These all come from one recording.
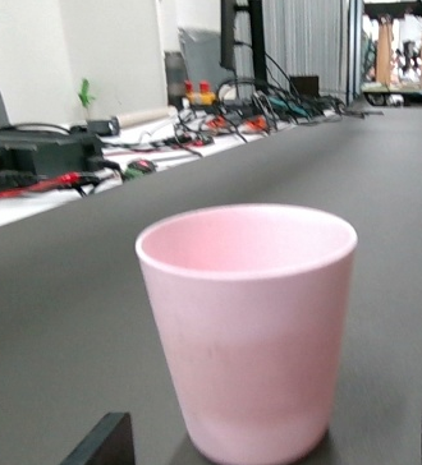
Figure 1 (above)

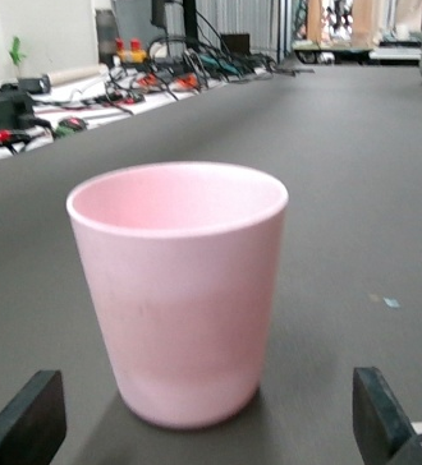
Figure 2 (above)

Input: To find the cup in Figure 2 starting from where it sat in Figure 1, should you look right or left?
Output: left
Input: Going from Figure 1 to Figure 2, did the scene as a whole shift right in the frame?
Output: no
